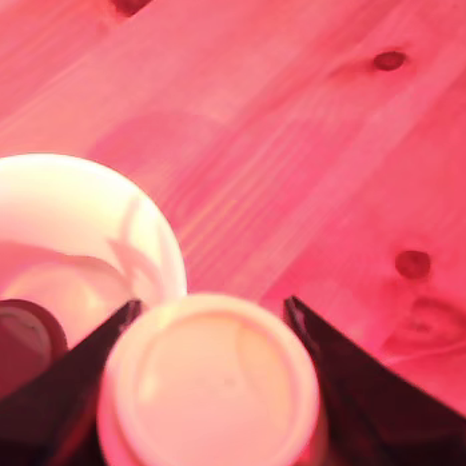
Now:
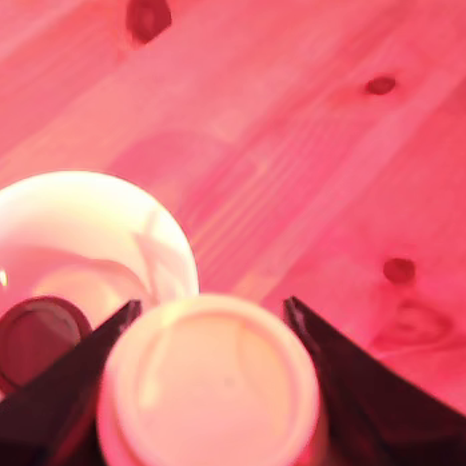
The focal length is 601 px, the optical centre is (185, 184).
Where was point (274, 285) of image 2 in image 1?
[273, 282]
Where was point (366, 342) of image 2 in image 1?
[377, 344]
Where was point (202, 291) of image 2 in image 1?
[192, 291]
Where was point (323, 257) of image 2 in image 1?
[328, 249]
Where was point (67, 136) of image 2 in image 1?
[43, 118]
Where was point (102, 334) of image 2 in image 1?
on the gripper
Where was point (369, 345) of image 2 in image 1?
[380, 347]
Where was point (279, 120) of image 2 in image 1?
[278, 99]
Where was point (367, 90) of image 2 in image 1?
[374, 65]
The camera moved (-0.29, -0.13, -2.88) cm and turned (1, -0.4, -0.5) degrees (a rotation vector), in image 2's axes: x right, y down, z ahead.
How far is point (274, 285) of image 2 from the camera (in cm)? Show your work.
Same point in image 1: (273, 282)
Lens distortion: small
Corrected for the turn = (273, 282) rotated by (-1, 0.4, 0.5) degrees = (277, 294)
Shift in y = 294 - 285 = 9 px, too small to triangulate
Depth ≈ 27.1 cm
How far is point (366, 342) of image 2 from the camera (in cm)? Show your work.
Same point in image 1: (377, 344)
Lens distortion: small
Corrected for the turn = (377, 344) rotated by (-1, 0.4, 0.5) degrees = (381, 357)
Shift in x = 381 - 366 = 15 px
Pixels from centre = 381 - 185 = 196 px
Depth = (focal length × move right - pixels from centre × move ahead) / shift = (601 × (-0.29) - 196 × (-2.88)) / 15 = (-174.29 - (-564.48)) / 15 = 390.19 / 15 = 26.0 cm
